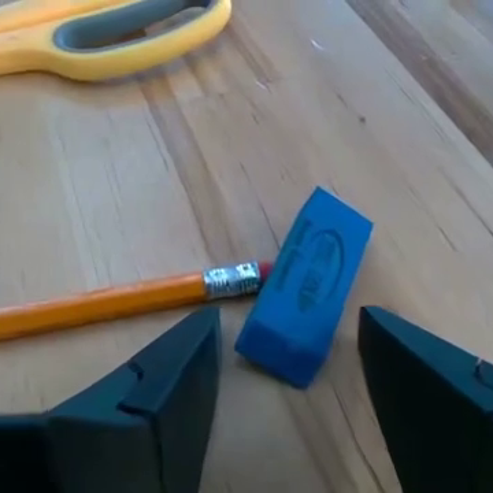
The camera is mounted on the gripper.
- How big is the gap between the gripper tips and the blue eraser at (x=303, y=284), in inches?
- about 0.4 inches
